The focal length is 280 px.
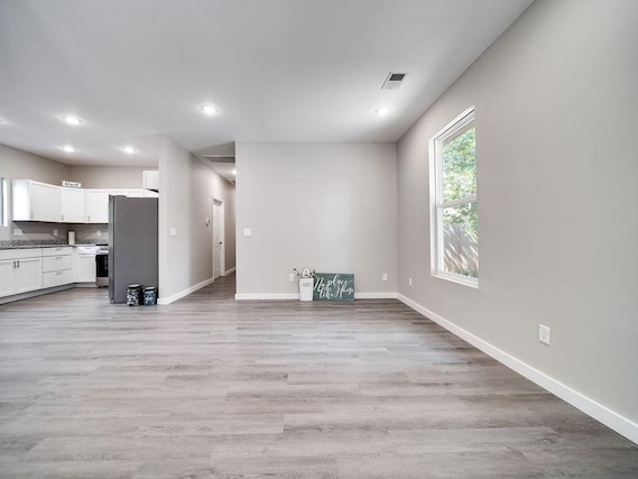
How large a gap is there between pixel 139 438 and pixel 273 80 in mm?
3023

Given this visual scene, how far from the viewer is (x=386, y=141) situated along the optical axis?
15.7 ft

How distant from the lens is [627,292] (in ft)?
4.93

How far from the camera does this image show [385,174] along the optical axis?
4.81 m

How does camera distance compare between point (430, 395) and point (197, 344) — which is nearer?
point (430, 395)

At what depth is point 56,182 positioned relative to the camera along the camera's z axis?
5.72 m

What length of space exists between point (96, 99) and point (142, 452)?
365 centimetres

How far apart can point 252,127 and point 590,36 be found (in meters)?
3.47

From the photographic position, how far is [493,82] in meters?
2.44

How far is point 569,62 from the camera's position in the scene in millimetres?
1791

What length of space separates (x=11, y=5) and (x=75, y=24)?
0.35m

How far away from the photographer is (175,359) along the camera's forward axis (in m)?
2.33

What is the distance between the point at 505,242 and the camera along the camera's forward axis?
2.33 m

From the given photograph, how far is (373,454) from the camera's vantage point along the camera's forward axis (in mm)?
1350

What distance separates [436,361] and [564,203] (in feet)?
4.73

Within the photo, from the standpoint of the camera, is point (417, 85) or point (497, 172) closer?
point (497, 172)

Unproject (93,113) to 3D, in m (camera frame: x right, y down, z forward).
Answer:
(-2.92, -1.62, 3.53)

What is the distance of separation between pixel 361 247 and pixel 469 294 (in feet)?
6.96

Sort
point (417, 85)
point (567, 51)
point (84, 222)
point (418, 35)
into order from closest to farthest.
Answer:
point (567, 51)
point (418, 35)
point (417, 85)
point (84, 222)

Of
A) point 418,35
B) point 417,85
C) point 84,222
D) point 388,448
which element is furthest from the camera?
point 84,222

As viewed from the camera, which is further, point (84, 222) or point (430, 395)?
point (84, 222)

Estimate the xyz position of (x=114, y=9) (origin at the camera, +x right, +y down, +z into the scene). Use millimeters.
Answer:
(-1425, -1598, 1907)

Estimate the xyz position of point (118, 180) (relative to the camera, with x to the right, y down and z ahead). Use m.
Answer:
(-4.50, -1.33, 6.12)
